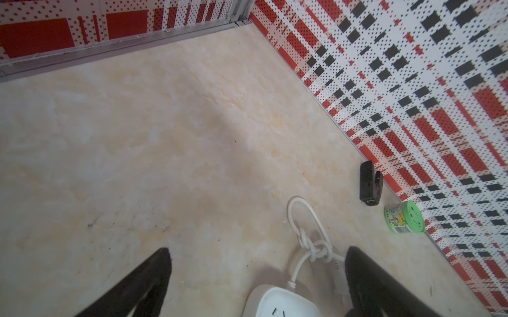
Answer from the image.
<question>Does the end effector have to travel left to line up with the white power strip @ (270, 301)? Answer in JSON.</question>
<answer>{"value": false}</answer>
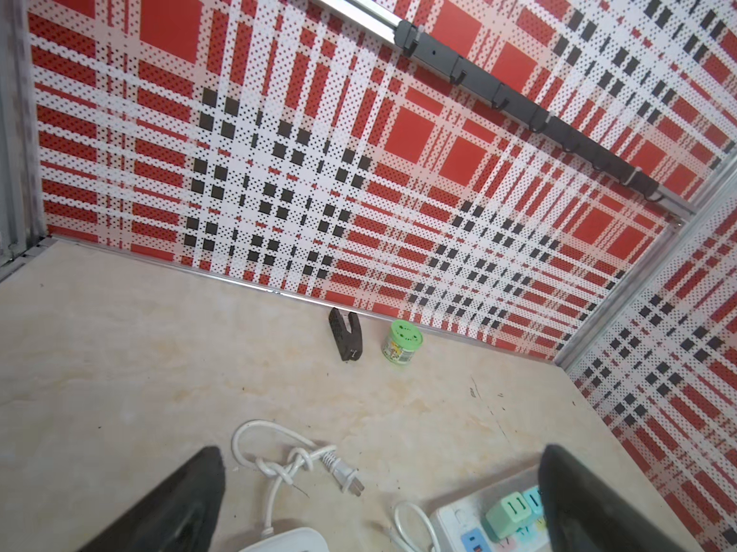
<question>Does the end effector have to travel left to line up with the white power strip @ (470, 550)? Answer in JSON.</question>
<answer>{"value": false}</answer>
